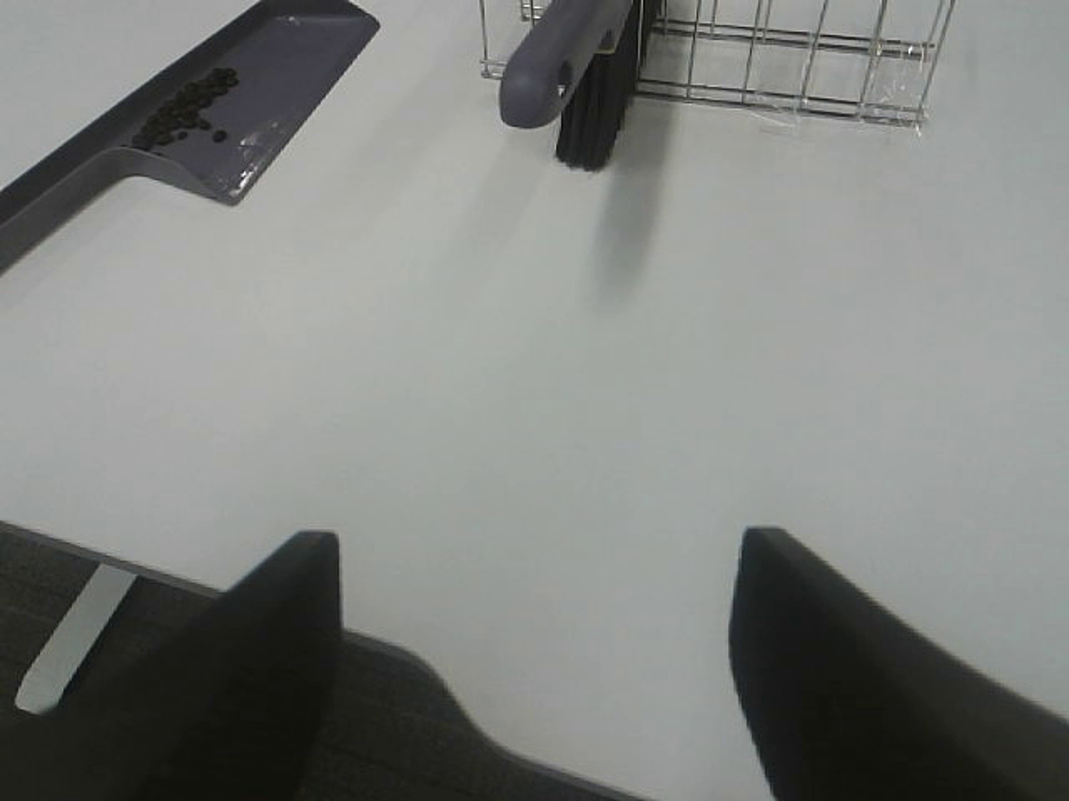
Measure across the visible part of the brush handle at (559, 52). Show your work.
Real size: about 3.2 cm
Opposite edges: (532, 31), (585, 71)
Apparent size = sqrt((585 - 532)^2 + (71 - 31)^2) = 66 px
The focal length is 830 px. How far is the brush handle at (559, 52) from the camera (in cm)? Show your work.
Distance from the camera = focal length * real size / apparent size = 830 * 3.2 / 66 = 40.2 cm
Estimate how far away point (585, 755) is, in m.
0.32
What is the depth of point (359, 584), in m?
0.37
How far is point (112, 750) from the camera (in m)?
0.07
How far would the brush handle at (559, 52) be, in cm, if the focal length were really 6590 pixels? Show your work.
Distance from the camera = focal length * real size / apparent size = 6590 * 3.2 / 66 = 319.5 cm
